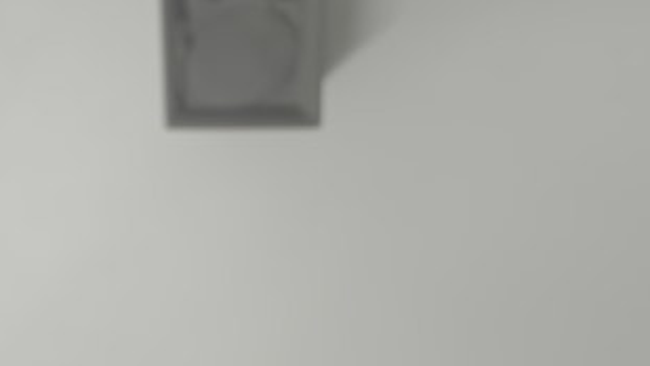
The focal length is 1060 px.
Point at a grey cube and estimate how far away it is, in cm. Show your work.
Position in the image: (242, 9)
Edges: (165, 39), (322, 39)
Span in pixels = 322 - 165 = 157 px
Real span ~ 5.3 cm
Depth = focal length * real span / span in pixels = 1060 * 5.3 / 157 = 35.8 cm
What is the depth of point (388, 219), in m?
0.42
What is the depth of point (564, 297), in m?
0.43
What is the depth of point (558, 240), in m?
0.43
